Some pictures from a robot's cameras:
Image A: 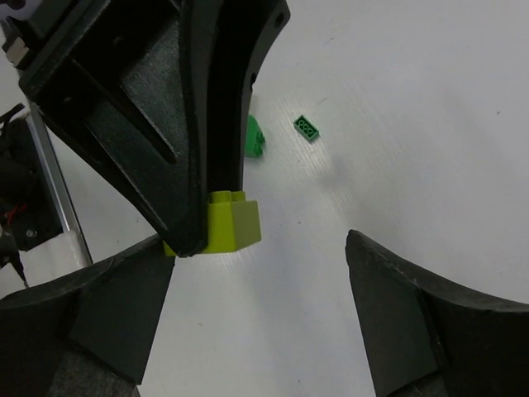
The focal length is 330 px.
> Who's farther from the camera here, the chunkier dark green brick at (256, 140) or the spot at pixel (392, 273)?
the chunkier dark green brick at (256, 140)
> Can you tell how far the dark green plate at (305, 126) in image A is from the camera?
roughly 0.413 meters
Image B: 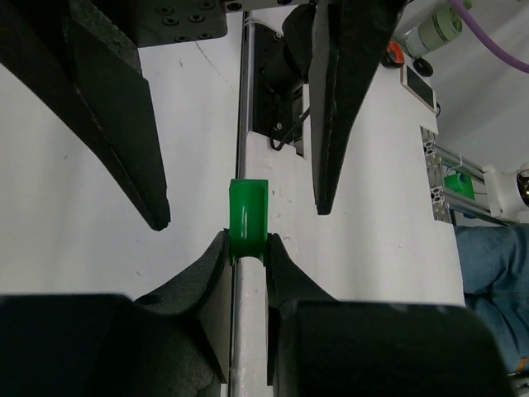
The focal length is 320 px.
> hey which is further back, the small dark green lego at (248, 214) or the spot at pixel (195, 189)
the spot at pixel (195, 189)
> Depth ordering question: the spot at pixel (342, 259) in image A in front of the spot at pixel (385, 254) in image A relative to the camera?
no
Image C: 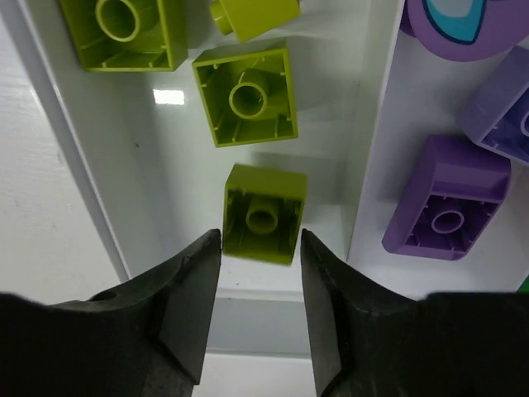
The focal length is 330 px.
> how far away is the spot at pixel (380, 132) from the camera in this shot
roughly 0.140 meters
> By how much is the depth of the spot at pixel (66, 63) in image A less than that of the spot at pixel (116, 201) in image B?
0.227 meters
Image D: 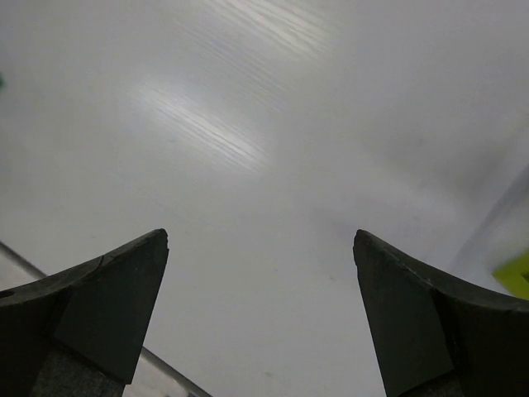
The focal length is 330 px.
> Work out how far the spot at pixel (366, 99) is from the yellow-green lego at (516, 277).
roughly 0.187 meters
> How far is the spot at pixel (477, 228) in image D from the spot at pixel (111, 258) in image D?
roughly 0.276 meters
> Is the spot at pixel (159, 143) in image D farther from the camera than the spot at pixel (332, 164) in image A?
no
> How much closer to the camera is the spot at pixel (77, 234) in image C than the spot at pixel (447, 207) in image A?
0.178 meters
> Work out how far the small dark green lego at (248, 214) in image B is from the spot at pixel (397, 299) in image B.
roughly 0.549 meters
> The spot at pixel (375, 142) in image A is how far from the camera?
roughly 0.402 meters
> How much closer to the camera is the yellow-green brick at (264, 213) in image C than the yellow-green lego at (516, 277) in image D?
0.113 meters
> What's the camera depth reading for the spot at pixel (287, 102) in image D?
roughly 0.288 meters
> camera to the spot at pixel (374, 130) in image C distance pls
roughly 0.107 meters
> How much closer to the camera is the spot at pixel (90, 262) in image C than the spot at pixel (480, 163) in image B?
0.750 meters
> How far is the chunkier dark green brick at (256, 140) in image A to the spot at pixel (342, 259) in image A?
roughly 0.179 meters
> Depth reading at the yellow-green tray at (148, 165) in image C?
roughly 0.159 meters
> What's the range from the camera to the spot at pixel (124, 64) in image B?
roughly 0.112 meters
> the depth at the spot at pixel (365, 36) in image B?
roughly 0.080 meters
